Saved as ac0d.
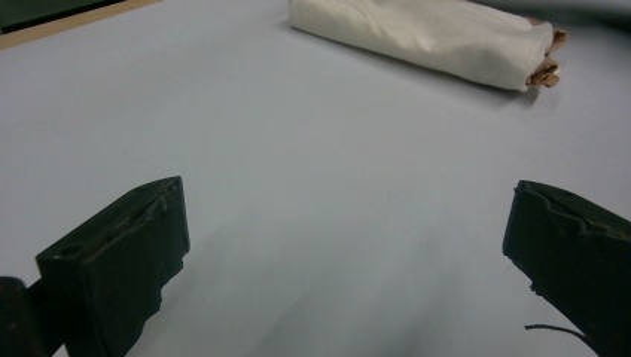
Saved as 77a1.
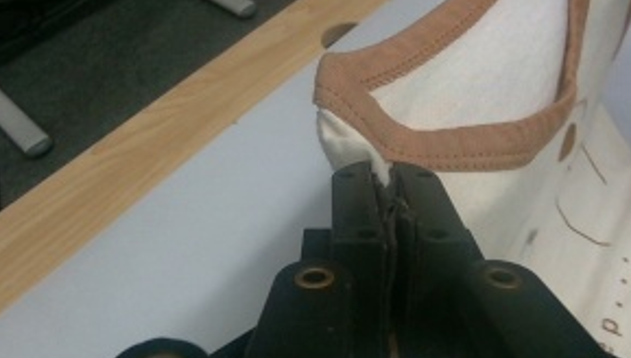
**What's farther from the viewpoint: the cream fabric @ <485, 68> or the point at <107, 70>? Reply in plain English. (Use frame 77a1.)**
The point at <107, 70> is deeper.

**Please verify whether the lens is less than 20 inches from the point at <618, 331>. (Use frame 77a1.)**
Yes

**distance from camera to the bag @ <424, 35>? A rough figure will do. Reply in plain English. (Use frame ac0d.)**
Looks like 10 inches.

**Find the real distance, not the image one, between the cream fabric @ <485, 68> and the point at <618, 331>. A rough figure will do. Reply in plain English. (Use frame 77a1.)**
Around 7 inches, point to point.

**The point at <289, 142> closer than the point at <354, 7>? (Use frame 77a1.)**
Yes

